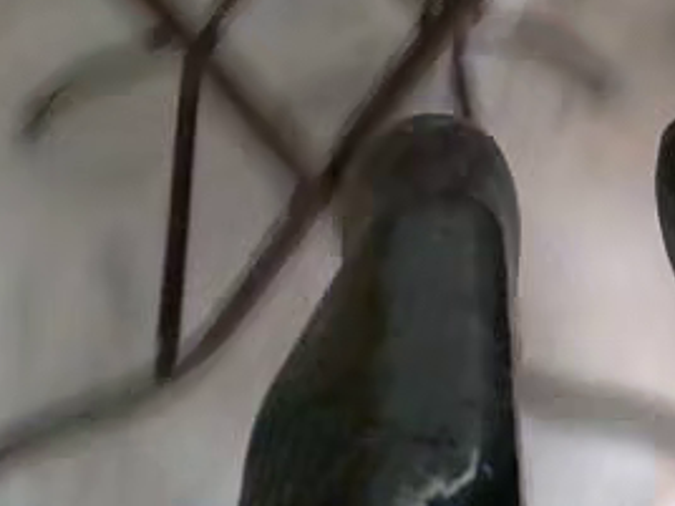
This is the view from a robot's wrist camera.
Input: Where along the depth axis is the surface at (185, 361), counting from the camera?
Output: 911 mm
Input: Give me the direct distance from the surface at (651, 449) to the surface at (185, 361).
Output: 408 mm
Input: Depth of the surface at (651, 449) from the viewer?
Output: 856 mm
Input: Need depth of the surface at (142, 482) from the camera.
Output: 874 mm
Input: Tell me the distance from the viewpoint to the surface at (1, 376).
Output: 937 mm
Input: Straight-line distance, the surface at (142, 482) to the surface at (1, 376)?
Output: 166 mm
